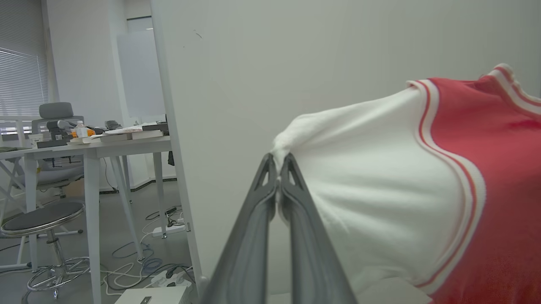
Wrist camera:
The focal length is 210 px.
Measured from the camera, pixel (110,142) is 760 millimeters away.
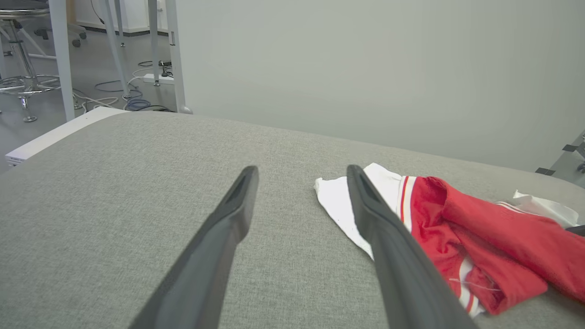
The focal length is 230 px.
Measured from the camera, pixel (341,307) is 189 millimeters away.
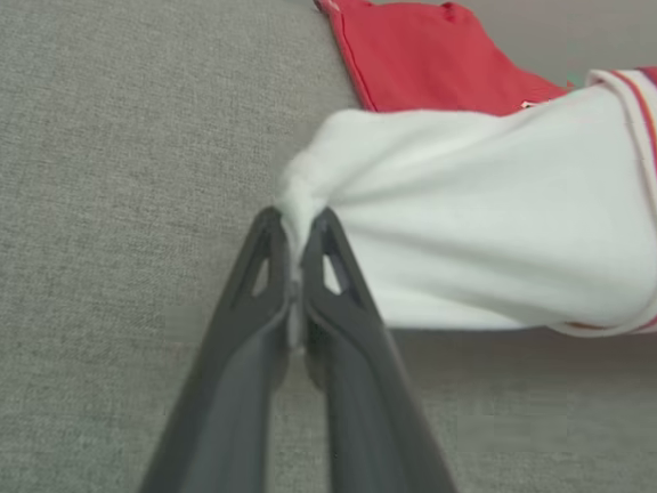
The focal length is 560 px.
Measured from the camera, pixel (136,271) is 179 millimeters away.
